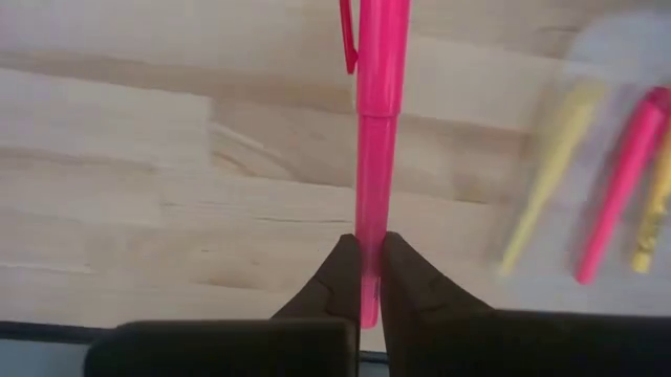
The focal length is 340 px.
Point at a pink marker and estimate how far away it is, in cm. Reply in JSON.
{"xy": [651, 114], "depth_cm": 18.3}
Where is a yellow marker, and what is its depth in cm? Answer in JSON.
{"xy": [574, 116], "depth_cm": 19.6}
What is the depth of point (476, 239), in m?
0.238
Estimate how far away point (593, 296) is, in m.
0.261
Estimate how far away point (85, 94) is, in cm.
18.9
